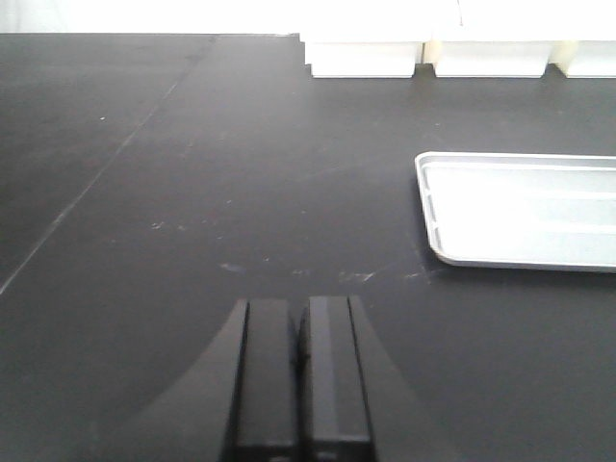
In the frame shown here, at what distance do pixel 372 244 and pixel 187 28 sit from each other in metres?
0.611

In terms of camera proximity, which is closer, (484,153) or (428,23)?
(484,153)

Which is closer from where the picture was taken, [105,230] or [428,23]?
[105,230]

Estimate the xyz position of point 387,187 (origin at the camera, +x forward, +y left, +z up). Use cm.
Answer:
(40.2, -7.5, 2.0)

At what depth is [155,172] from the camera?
433 mm

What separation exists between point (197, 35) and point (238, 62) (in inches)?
6.09

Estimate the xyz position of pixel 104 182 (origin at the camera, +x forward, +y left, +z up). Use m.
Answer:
(0.422, 0.174, 0.025)

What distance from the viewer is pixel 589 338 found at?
0.272 metres

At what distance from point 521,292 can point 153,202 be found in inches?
11.17

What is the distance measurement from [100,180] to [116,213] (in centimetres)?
5.9

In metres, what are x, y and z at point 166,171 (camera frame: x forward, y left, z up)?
(0.434, 0.122, 0.036)

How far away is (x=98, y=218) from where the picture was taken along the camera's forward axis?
1.235ft

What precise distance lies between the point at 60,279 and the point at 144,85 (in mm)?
362

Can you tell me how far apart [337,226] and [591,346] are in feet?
0.578

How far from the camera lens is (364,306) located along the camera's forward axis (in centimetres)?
29.6

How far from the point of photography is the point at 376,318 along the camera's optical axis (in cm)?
28.9

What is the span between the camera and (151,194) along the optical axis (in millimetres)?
403

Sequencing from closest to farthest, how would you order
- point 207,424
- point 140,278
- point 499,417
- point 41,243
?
point 207,424
point 499,417
point 140,278
point 41,243

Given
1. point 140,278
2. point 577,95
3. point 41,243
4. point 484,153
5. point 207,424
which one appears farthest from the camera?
point 577,95

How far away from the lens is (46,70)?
0.669 meters

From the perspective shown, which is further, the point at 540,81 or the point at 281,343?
the point at 540,81

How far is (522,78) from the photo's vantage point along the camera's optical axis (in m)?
0.588

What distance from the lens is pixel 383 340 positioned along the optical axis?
27.5 centimetres
